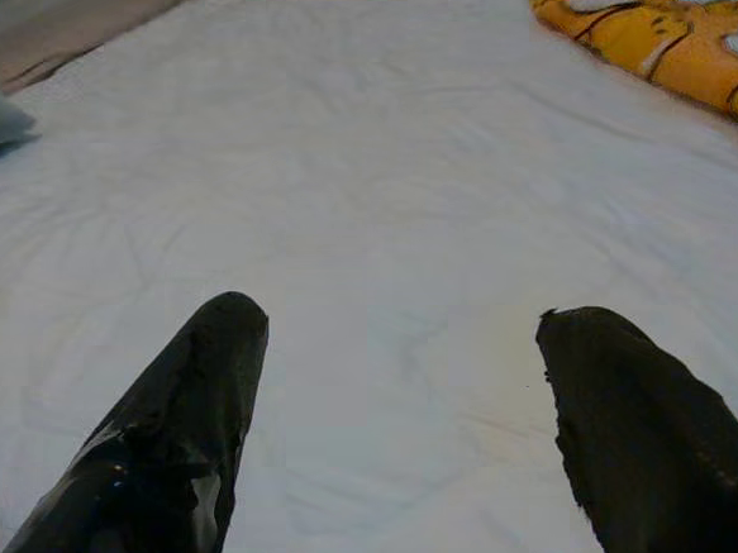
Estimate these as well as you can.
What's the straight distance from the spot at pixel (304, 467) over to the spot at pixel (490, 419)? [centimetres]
~10.9 cm
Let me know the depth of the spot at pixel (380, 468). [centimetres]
~28.1 cm
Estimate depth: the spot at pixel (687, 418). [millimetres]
~65 mm
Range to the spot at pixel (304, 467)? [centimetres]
~28.5 cm
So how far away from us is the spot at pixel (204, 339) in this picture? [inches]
~3.2 in
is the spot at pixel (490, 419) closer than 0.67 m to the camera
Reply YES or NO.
YES
